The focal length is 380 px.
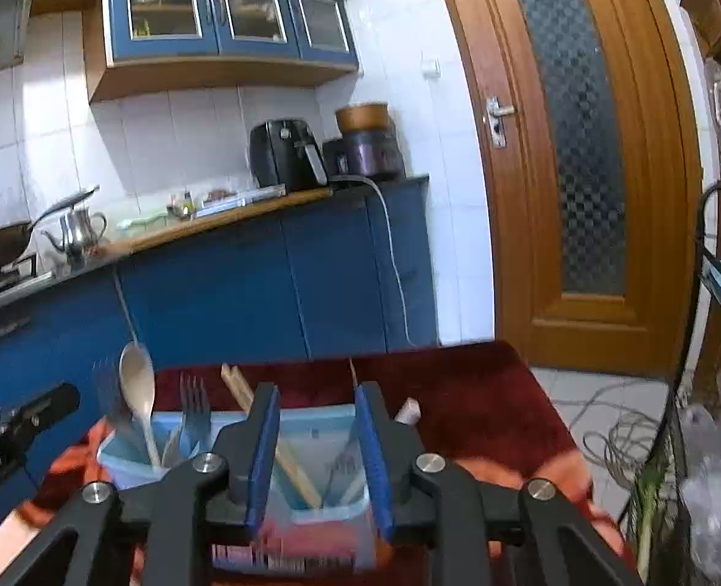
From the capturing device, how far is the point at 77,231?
88.0 cm

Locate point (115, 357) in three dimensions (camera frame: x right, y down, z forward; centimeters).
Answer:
(-52.2, 13.9, 66.9)

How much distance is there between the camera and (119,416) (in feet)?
0.762

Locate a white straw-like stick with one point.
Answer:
(407, 412)

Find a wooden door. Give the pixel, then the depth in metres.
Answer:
(564,118), 1.041 metres

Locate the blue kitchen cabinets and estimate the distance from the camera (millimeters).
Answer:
[252, 290], 941 millimeters

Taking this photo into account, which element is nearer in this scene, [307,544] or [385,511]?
[385,511]

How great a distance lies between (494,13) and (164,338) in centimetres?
146.4

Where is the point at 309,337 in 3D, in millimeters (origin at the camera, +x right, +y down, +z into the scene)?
(-152, 133, 1116)

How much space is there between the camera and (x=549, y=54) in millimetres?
970

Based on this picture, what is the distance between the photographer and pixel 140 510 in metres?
0.061

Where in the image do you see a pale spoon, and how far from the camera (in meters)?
[139,387], 0.252 meters

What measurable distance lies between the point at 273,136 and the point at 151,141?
1.483ft

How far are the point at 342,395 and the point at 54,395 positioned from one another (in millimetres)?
330

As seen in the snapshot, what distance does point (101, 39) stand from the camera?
695 mm

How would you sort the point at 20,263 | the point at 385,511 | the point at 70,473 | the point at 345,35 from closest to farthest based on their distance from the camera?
the point at 385,511
the point at 70,473
the point at 20,263
the point at 345,35

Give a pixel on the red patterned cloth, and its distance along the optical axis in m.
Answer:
(471, 393), 0.402 m

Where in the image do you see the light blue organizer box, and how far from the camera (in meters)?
(313, 517), 0.195 meters

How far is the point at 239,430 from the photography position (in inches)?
3.56

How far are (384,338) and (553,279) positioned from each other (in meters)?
0.688

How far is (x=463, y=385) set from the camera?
420mm

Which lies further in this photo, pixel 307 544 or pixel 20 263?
pixel 20 263

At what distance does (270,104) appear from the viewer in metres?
1.491
